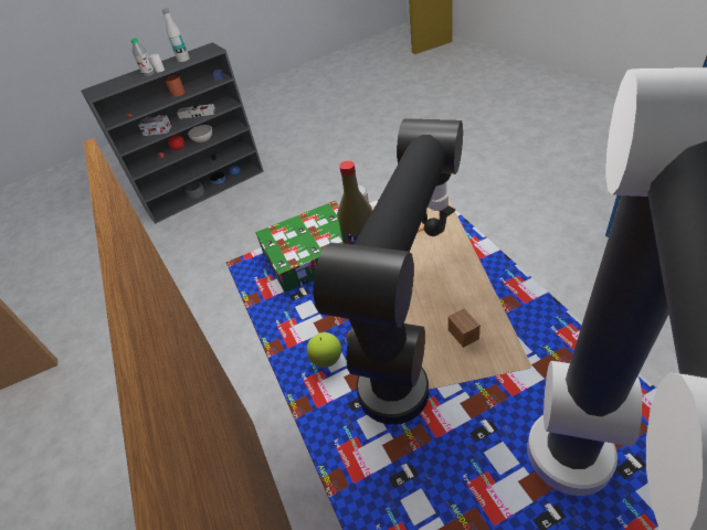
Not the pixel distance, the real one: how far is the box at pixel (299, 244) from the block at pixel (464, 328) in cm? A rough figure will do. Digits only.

44

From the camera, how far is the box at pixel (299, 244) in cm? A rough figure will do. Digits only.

118

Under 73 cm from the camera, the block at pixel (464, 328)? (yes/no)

no

